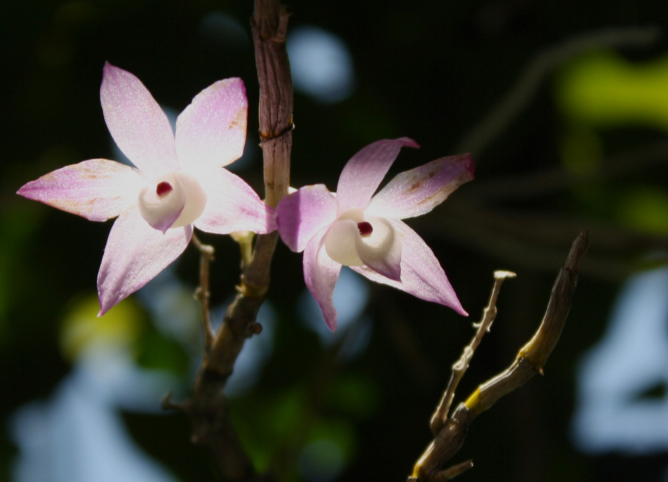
Is the white throat of orchid at [359, 239] small enough across to fit a 0.026 metres opening?
Answer:
yes
Please report the distance between the lens and the branching twig at [468, 354]. Give it in metres.
Answer:
approximately 0.171 metres
I'm wondering whether the pink petal at [87, 188] is less wide than 0.024 metres.
Answer:
yes
Camera-to-pink petal at [87, 188] range, in metres?
Answer:
approximately 0.163 metres
please estimate depth for the brown orchid stem at [506, 377]
Give it in metres.
Answer:
approximately 0.165 metres
What's the camera depth reading for the white throat of orchid at [359, 239], in metres?
Answer:
approximately 0.158 metres
Estimate, in the real 3D scene, the distance from the white throat of orchid at [359, 239] to the brown orchid stem at [506, 377]. Give it in metres.
Answer:
approximately 0.035 metres
